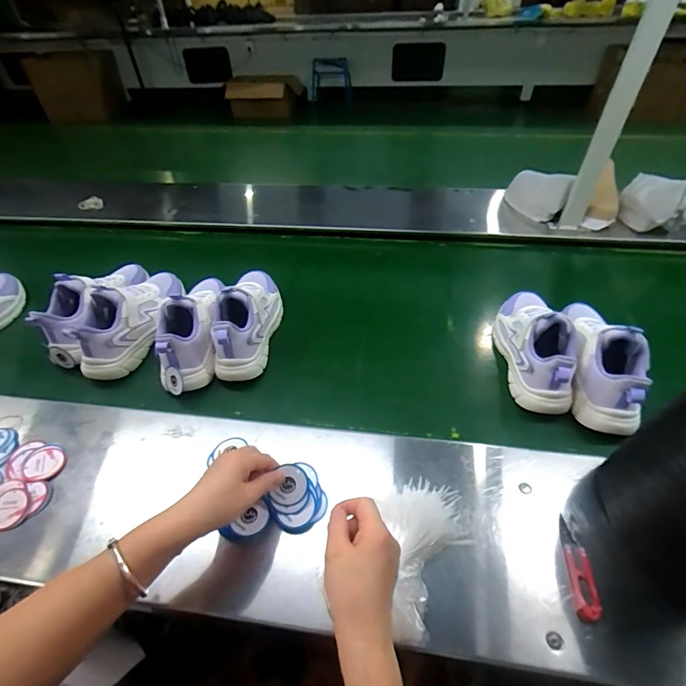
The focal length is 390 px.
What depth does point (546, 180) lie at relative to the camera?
87.3 centimetres

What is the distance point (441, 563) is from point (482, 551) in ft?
0.161

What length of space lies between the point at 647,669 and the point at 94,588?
0.503 metres

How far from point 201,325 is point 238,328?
6.9 centimetres

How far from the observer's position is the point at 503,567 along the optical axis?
0.421 metres

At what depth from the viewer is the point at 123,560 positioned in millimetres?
357

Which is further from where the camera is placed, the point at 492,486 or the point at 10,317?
the point at 10,317

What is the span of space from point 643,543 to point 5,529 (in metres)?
0.730

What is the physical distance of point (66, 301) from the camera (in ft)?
2.281

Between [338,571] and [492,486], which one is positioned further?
[492,486]

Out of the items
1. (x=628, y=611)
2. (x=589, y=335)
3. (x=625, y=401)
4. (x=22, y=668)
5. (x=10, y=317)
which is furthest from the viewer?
(x=10, y=317)

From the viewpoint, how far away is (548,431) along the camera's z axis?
57.4cm

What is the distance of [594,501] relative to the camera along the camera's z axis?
474 millimetres

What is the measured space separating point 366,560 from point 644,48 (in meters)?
0.878

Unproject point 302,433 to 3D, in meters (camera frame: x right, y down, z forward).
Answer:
(-0.058, 0.128, 0.554)

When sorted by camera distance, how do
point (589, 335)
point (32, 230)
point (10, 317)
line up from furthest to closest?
point (32, 230) > point (10, 317) > point (589, 335)

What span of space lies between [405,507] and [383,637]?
0.511ft

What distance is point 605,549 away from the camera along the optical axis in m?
0.434

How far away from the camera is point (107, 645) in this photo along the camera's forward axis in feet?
2.091

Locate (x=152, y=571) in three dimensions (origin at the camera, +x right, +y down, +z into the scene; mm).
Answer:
(-179, 214, 365)

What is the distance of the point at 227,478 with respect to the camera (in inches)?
15.63

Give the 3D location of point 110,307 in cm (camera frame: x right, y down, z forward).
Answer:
(-39.8, -6.1, 66.6)

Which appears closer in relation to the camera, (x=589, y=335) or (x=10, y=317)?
(x=589, y=335)
